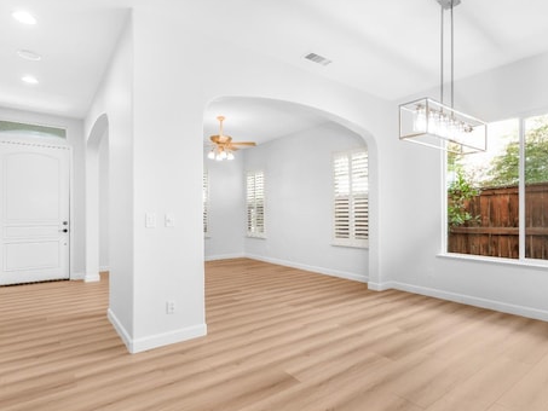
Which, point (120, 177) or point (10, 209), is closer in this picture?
point (120, 177)

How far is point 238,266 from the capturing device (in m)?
7.38

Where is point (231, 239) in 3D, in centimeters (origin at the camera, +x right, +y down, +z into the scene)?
(-112, 92, 875)

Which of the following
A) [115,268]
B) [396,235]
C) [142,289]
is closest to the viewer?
[142,289]

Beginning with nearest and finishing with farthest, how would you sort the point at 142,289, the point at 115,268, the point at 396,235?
the point at 142,289 → the point at 115,268 → the point at 396,235

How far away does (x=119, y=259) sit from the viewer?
11.0 feet

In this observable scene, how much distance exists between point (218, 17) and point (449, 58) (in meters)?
2.62

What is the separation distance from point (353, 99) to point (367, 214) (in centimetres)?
202

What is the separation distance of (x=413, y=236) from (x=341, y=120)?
2014 mm

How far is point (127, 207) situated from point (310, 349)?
80.6 inches

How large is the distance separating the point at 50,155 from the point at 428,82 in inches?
241

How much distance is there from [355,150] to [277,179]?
230 centimetres

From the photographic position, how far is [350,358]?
2700 millimetres

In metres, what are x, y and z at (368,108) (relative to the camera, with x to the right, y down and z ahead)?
(1.38, -1.42, 4.94)

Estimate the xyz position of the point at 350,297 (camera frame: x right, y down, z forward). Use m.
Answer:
(1.06, 1.29, 4.62)

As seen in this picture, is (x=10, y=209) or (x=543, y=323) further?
(x=10, y=209)

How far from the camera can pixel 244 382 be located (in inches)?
91.0

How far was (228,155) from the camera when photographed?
6.37 m

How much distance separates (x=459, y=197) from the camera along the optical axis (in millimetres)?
4650

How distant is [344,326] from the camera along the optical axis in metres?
3.45

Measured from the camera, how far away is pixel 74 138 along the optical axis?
19.6 feet

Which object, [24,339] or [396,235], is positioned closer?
[24,339]

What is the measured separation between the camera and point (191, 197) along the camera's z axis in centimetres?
317
